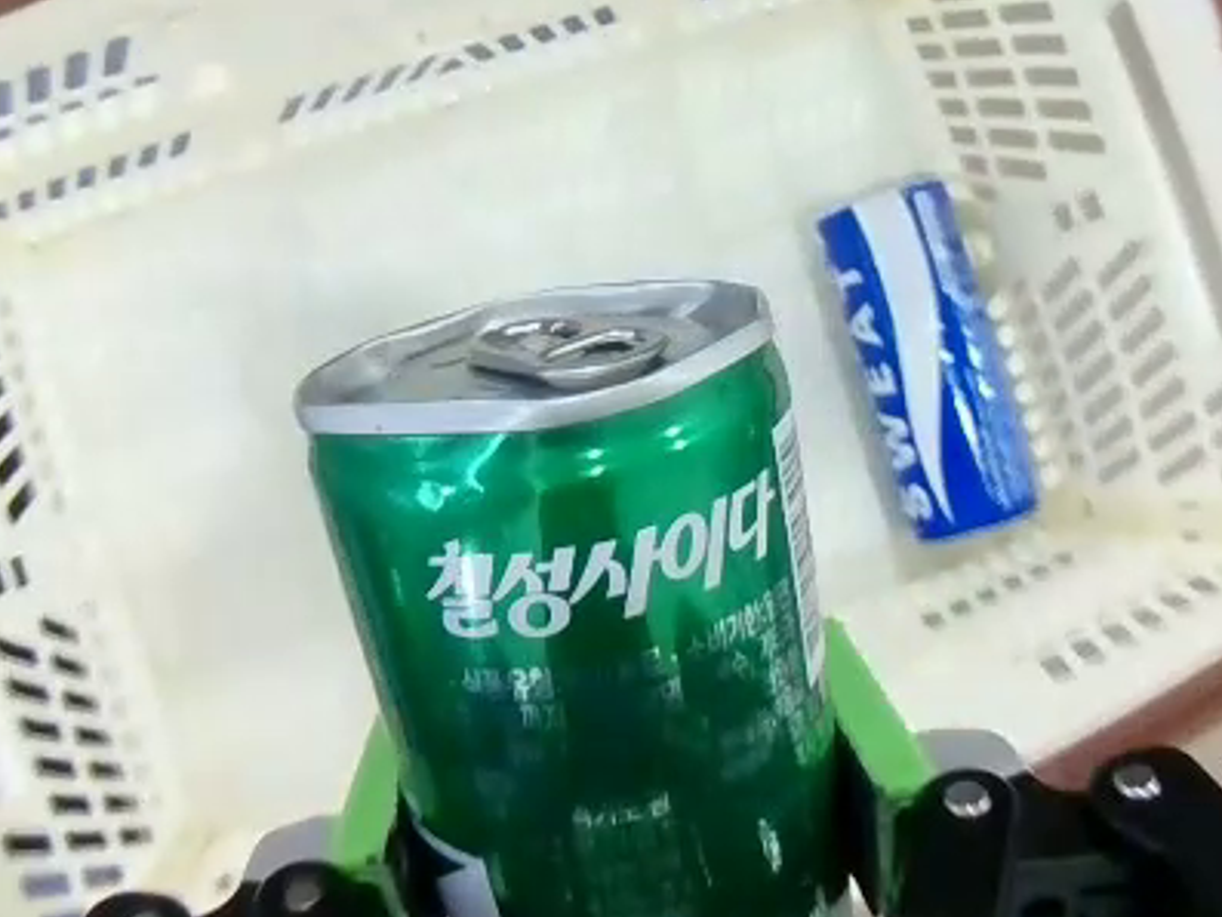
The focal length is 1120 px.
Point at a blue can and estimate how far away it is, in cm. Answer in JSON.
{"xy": [915, 318], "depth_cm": 38.6}
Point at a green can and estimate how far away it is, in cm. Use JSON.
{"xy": [561, 478], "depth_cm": 9.3}
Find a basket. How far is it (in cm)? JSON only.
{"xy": [41, 220], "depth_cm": 36.3}
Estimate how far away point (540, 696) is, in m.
0.097
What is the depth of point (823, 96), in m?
0.439
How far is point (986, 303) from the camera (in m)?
0.423
